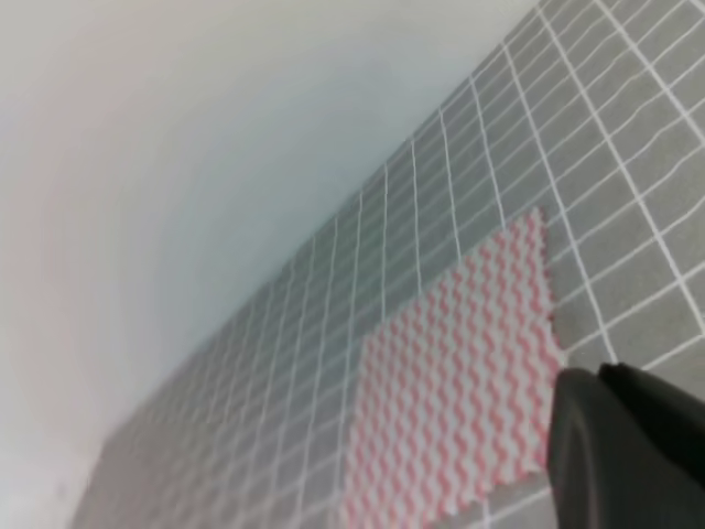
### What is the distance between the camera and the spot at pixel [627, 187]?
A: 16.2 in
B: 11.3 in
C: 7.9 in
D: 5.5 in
A: 16.2 in

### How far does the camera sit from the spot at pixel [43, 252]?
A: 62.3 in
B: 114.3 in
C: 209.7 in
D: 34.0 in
D: 34.0 in

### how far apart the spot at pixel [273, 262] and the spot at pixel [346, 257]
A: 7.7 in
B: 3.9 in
A: 7.7 in

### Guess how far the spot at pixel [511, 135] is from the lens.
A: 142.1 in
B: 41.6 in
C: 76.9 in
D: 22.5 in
D: 22.5 in

